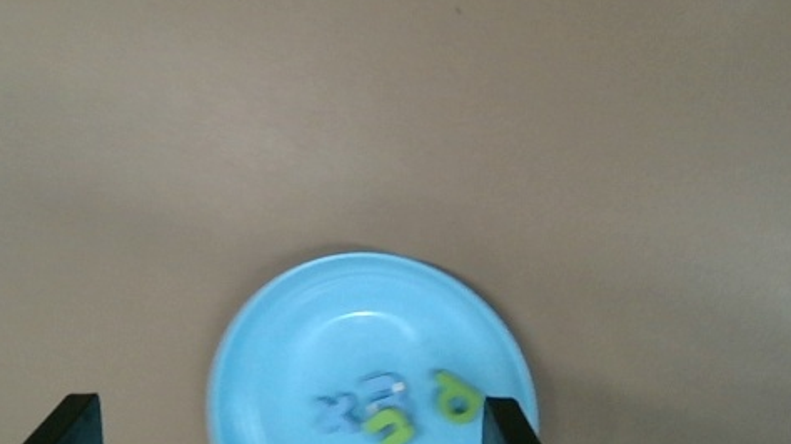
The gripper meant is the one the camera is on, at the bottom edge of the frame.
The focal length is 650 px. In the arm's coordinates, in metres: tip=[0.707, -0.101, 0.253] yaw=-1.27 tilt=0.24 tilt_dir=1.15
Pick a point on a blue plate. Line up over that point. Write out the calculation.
Blue plate: pixel (354, 373)
Spot straight below the gripper: (388, 314)
Error right in the image ≈ -0.023 m
Error up in the image ≈ -0.037 m
Image right, in the arm's axes = (cos(yaw), sin(yaw)) = (cos(-1.27), sin(-1.27)) = (0.296, -0.955)
Image up, in the arm's axes = (-sin(yaw), cos(yaw)) = (0.955, 0.296)
Move = error right × image right + error up × image up = -0.023 × (0.296, -0.955) + (-0.037) × (0.955, 0.296) = (-0.042, 0.011) m
Goal = tip + move = (0.707, -0.101) + (-0.042, 0.011) = (0.665, -0.090) m
Distance to move = √((-0.042)² + 0.011²) = 0.043 m
Lined up already (within 0.02 m)? 0.043 ≥ 0.02, so no
